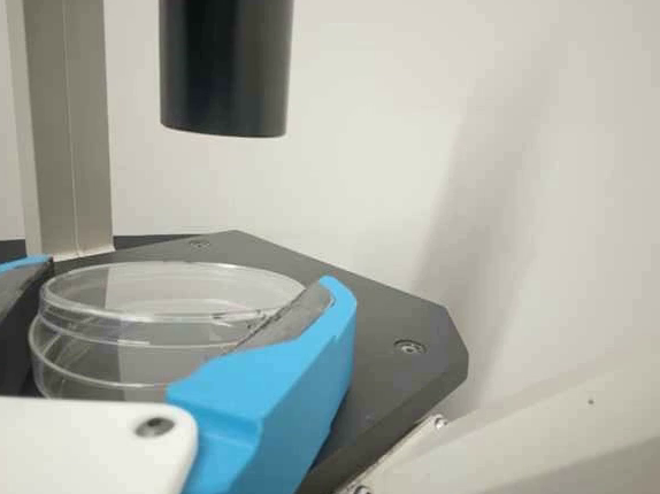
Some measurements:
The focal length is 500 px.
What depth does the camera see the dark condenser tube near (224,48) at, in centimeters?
15.7cm

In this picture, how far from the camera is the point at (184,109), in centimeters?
16.3cm

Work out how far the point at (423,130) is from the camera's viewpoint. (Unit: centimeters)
36.9cm

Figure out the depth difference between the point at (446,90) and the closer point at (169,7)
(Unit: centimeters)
19.1cm

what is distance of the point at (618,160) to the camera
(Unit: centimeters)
26.6cm

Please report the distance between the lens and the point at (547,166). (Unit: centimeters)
29.7cm

